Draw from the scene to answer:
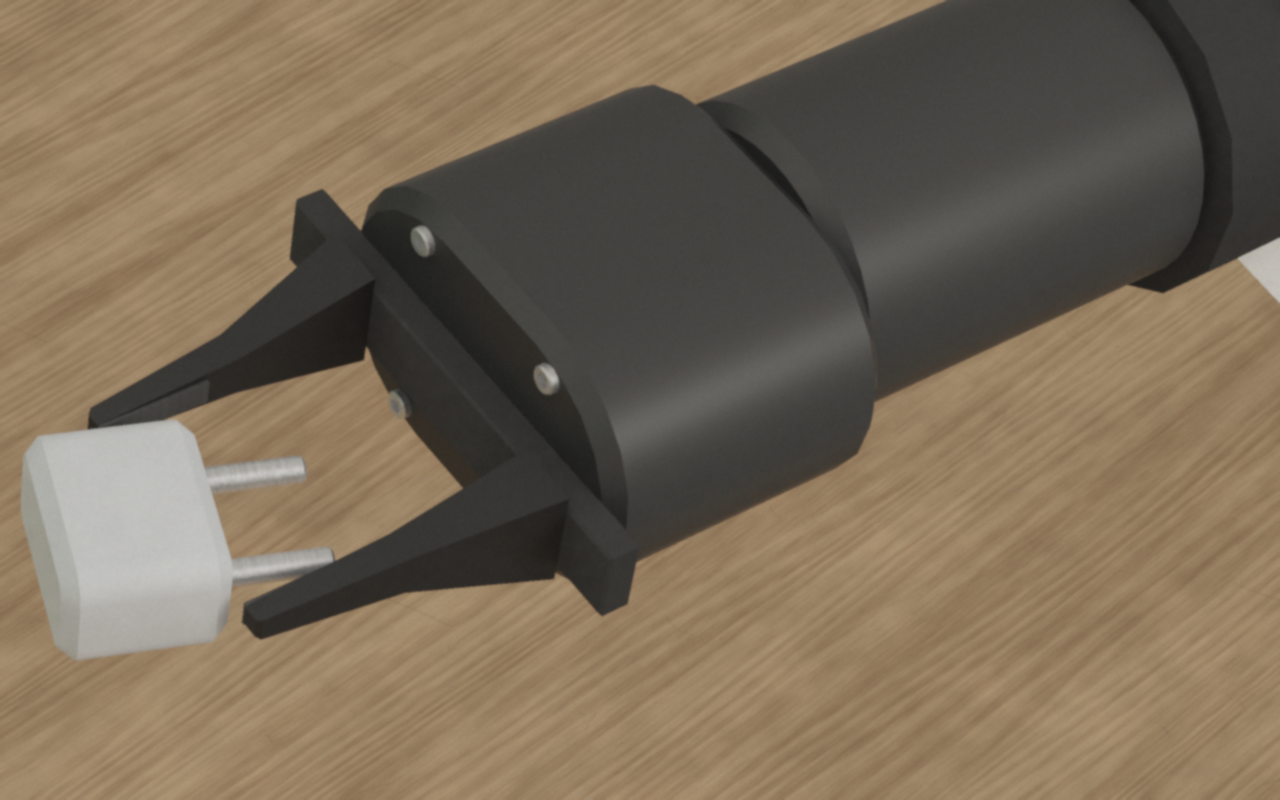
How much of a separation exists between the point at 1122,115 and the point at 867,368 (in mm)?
69

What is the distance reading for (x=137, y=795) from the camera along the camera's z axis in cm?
229.7

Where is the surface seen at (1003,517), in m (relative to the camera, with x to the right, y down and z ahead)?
(0.196, 0.063, 2.454)

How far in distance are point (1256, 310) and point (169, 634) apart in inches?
76.34

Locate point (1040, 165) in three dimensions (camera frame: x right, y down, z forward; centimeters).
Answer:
(6.6, -3.9, 75.2)

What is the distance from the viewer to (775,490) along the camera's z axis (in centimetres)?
73.4

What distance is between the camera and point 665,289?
2.346ft

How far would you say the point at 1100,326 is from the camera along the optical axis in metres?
2.571

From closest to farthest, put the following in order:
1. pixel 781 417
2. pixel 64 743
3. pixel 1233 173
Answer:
pixel 781 417
pixel 1233 173
pixel 64 743

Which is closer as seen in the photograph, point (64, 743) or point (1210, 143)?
point (1210, 143)

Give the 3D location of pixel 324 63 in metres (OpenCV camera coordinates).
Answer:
(-0.190, -0.203, 2.748)

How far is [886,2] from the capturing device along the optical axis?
2.797 metres

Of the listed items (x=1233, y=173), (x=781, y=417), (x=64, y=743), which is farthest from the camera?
(x=64, y=743)

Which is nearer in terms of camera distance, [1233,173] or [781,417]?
[781,417]

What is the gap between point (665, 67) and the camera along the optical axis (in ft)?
9.013

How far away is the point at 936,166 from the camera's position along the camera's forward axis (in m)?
0.743

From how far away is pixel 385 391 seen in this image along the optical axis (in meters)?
2.527

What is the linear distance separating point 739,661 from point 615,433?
1.674 meters

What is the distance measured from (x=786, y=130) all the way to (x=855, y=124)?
0.012 meters

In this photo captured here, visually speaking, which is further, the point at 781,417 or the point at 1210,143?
the point at 1210,143

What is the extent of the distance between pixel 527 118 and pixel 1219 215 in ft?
6.376

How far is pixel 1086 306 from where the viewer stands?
258.4 centimetres

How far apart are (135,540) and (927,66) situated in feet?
0.526
